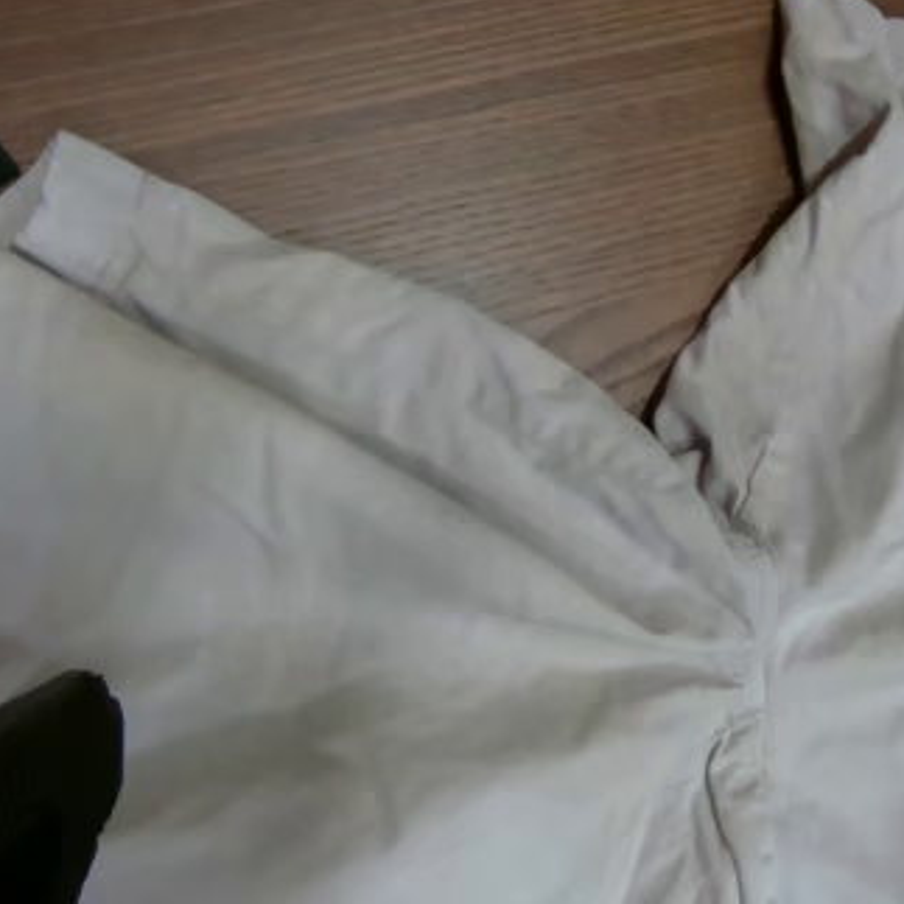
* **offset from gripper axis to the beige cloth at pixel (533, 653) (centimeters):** 1 left; 14 down
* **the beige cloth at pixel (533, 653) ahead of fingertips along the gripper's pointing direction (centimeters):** 17
